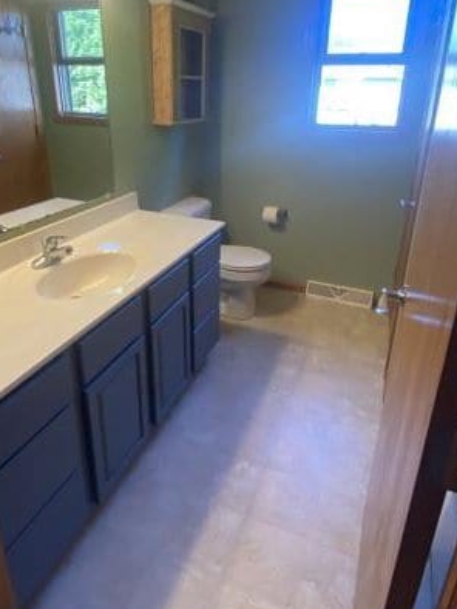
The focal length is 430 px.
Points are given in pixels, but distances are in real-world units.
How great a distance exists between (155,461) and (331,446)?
0.76 meters

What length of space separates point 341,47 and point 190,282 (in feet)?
5.87

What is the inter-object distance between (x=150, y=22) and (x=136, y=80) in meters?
0.33

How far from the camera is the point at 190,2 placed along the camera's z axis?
7.76ft

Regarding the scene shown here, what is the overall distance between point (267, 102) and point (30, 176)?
1.70 meters

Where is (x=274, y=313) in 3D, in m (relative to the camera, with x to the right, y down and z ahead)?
(0.31, 0.04, 2.95)

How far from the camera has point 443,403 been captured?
0.55 m

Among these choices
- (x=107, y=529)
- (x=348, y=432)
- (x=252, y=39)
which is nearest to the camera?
(x=107, y=529)

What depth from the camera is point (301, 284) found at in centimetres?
320

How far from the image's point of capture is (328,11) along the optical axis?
2.37m

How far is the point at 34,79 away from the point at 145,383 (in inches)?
51.1

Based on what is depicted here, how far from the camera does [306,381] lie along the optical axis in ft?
7.71

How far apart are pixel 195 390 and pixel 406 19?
2375 mm

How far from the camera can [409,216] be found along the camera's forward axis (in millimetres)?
1957

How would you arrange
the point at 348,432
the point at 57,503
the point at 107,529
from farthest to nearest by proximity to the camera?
the point at 348,432
the point at 107,529
the point at 57,503

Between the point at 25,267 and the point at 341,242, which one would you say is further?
the point at 341,242

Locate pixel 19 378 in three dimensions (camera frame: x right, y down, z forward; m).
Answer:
(-0.51, 0.17, 1.08)

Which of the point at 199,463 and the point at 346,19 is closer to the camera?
the point at 199,463

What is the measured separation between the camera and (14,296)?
1.44 m

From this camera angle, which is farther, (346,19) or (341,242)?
(341,242)

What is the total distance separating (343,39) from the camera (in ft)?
7.97

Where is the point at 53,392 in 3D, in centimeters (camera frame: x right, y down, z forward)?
(-49, 23, 122)

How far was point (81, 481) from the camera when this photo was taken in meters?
1.48
